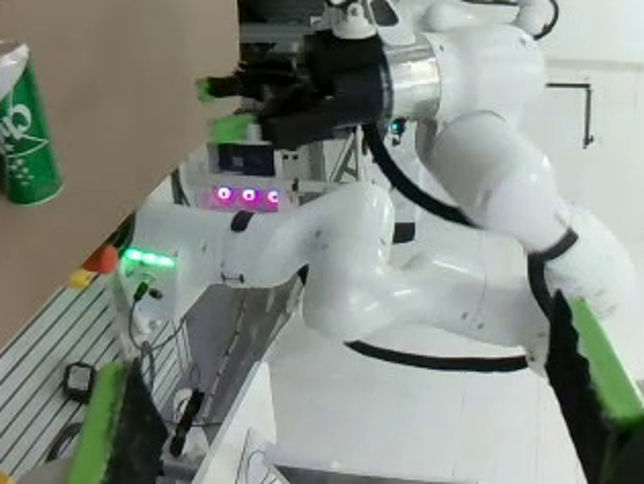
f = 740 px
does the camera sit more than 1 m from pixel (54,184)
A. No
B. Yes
A

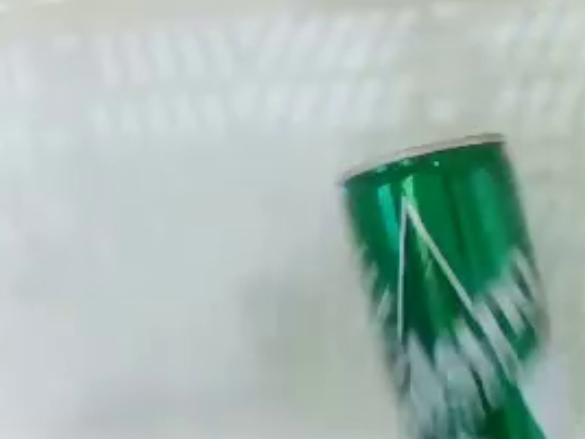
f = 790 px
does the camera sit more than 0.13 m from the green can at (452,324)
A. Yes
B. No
A

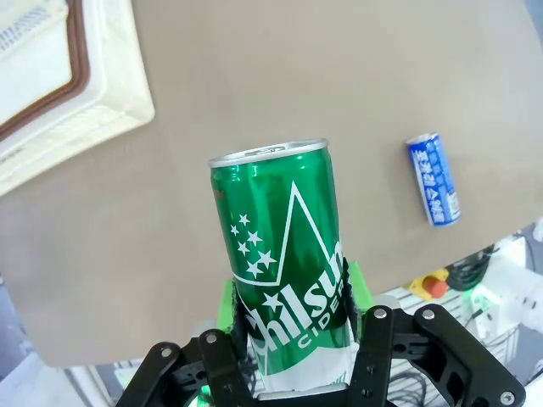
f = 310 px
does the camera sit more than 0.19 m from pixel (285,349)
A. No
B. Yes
A

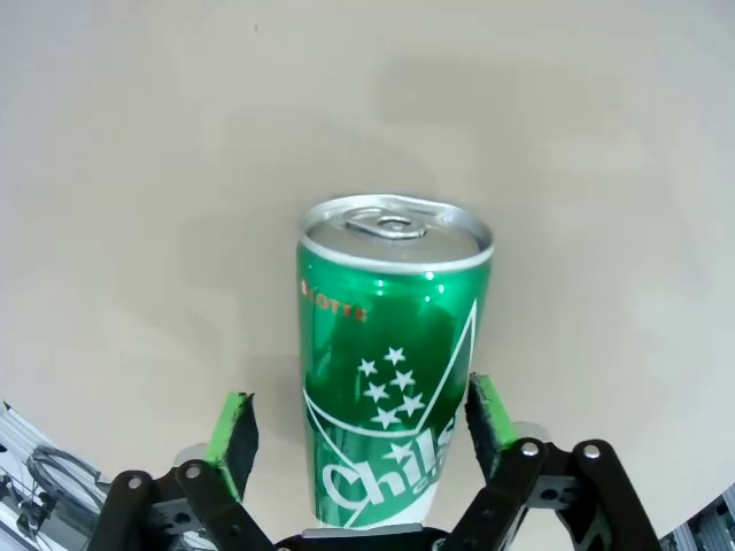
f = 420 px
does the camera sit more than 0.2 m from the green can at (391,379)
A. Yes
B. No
B

